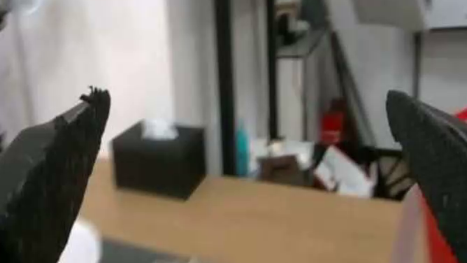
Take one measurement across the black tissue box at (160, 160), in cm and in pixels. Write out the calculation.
True size ≈ 21.4 cm
Edge pixels: (113, 156), (205, 164)
Size in pixels = √((205 − 113)² + (164 − 156)²) = 92 px
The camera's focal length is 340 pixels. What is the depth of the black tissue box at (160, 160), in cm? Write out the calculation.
Distance from the camera = focal length × true size / size in pixels = 340 × 21.4 / 92 = 79.1 cm
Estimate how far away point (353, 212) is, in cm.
68.2
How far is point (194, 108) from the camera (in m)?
0.950
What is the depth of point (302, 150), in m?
1.300
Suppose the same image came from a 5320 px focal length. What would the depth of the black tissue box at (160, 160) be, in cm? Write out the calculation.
Distance from the camera = focal length × true size / size in pixels = 5320 × 21.4 / 92 = 1237.5 cm
